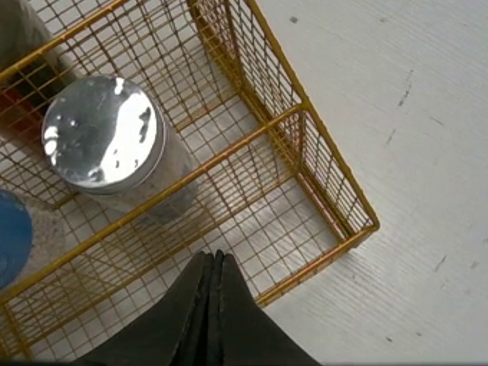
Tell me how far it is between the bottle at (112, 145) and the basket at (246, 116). 205 mm
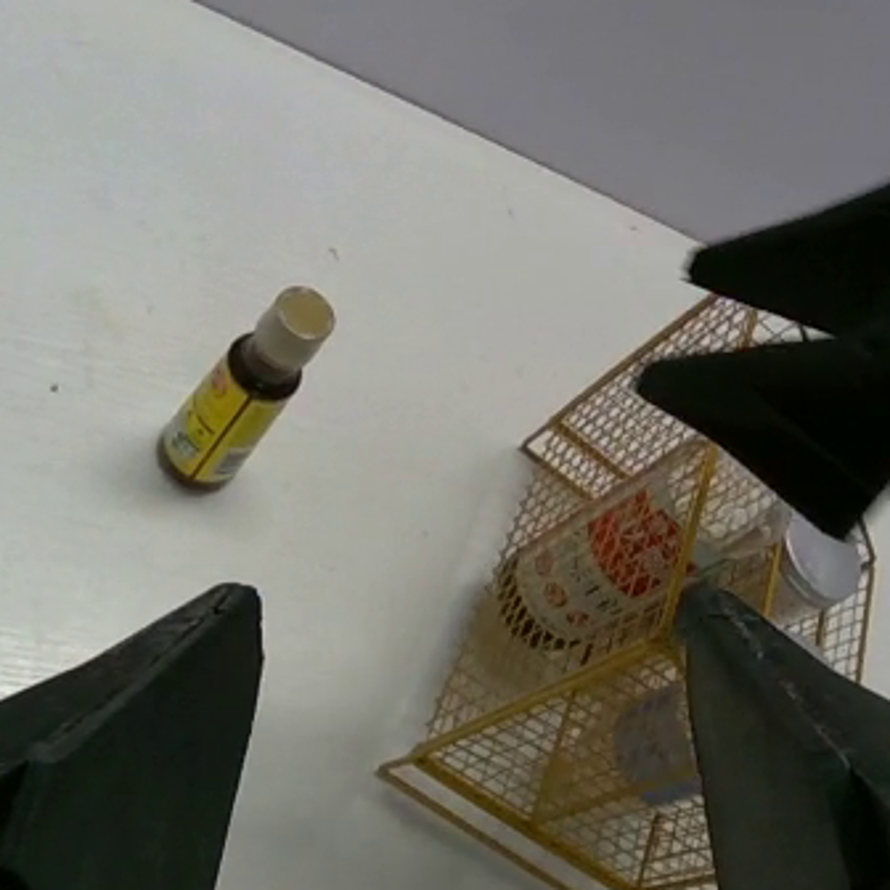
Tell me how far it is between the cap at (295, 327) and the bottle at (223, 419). 77 mm
